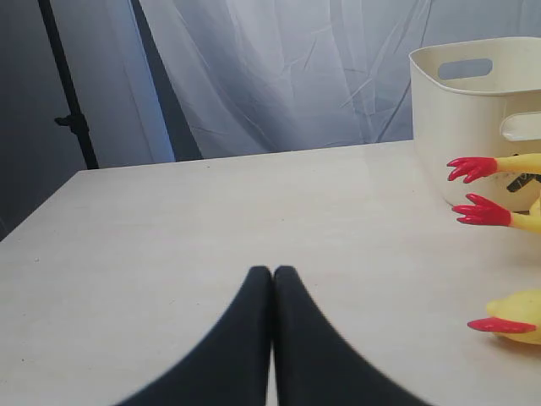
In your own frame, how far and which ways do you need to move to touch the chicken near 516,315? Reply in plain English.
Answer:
The move is 6.8 in right, 4.7 in down and 5.7 in forward.
